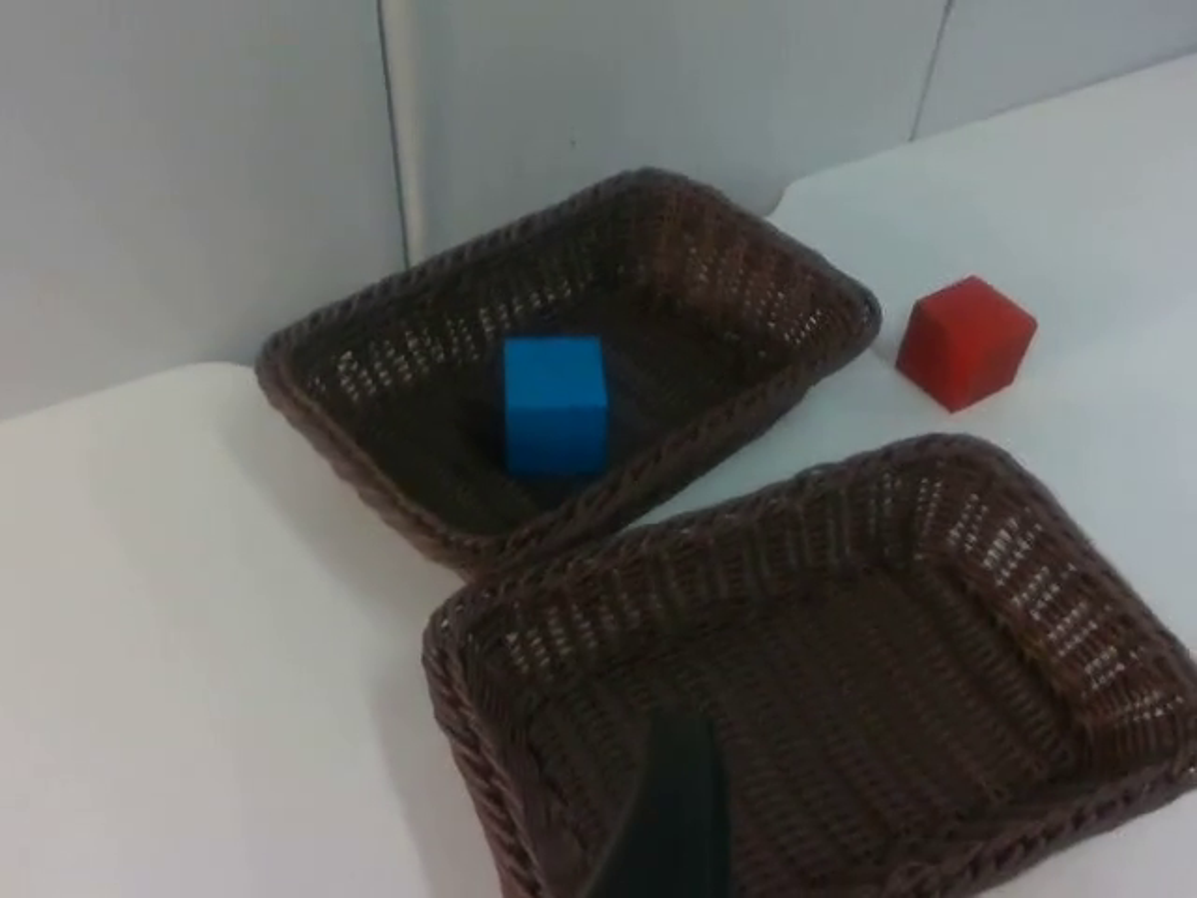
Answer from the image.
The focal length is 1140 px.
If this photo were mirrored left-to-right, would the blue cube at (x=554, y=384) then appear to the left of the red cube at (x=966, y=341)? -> no
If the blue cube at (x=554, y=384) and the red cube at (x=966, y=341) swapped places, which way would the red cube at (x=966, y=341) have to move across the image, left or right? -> left
